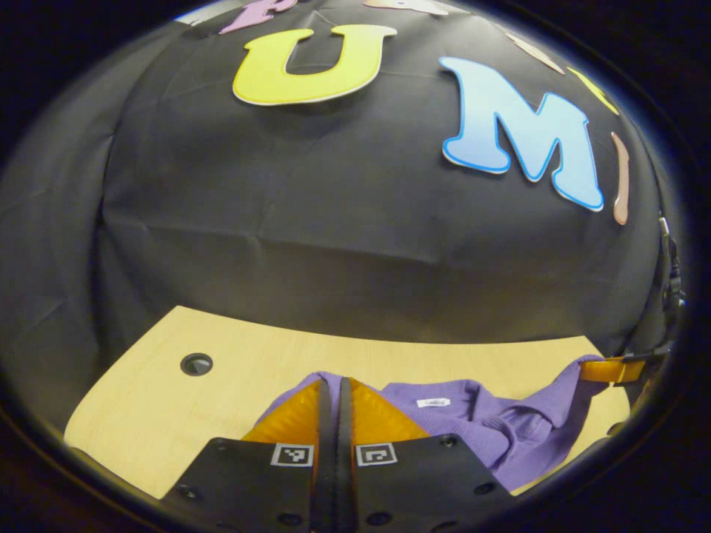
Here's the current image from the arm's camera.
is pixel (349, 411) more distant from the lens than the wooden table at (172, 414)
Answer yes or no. No
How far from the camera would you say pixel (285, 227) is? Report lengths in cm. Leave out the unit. 36.8
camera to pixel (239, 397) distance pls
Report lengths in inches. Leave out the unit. 9.3
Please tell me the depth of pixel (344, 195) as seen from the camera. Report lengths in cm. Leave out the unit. 34.6
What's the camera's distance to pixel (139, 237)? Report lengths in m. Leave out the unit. 0.398
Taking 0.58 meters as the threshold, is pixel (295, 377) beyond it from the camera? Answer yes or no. No
